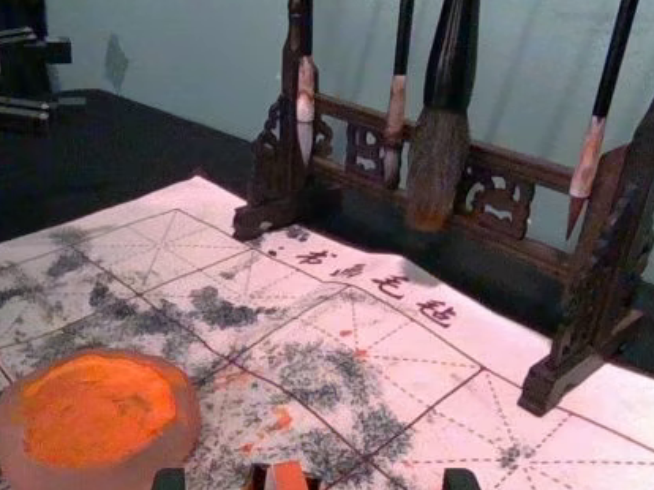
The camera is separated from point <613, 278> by 310 millimetres.
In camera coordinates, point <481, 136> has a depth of 491 millimetres.
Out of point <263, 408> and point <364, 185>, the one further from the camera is point <364, 185>.
